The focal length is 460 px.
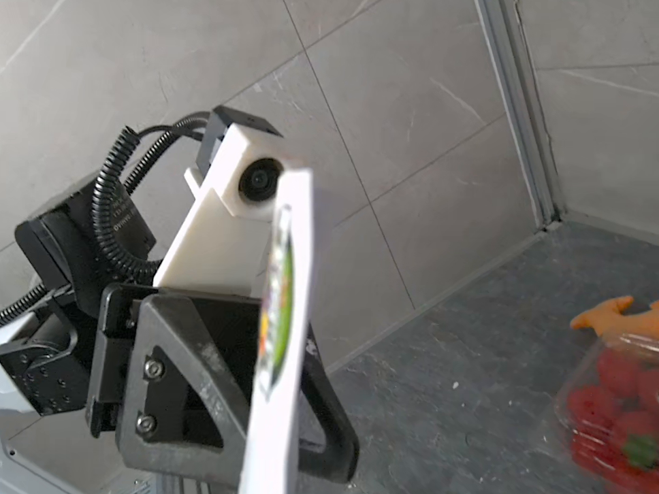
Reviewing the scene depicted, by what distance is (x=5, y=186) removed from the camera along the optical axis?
0.564 meters

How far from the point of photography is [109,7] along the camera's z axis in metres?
0.565

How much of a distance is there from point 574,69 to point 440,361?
432 mm

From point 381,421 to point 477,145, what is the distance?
45.9 centimetres

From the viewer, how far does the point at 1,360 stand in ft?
0.869

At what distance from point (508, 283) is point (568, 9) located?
1.184 feet

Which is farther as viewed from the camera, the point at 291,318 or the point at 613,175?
the point at 613,175

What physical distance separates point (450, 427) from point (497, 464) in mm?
71

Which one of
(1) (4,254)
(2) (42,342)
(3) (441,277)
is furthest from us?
(3) (441,277)

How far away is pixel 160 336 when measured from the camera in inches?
6.44

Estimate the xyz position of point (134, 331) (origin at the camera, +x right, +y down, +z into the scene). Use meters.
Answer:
(-0.087, 0.035, 0.190)

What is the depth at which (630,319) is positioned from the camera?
57.4 cm

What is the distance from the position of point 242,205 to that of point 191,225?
0.024 metres

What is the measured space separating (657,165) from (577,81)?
147 millimetres

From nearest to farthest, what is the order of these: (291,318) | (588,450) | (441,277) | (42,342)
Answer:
(291,318), (42,342), (588,450), (441,277)

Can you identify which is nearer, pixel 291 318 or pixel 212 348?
pixel 291 318

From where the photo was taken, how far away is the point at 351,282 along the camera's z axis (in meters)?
0.812

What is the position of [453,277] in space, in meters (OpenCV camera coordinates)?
(0.213, 0.054, 0.888)

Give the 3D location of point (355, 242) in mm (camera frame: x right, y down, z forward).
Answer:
(36, -6, 795)

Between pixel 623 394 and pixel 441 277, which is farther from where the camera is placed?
pixel 441 277

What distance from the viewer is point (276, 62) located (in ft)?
2.186

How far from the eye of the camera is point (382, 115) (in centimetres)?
75.1

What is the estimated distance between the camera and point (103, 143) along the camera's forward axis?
0.602m
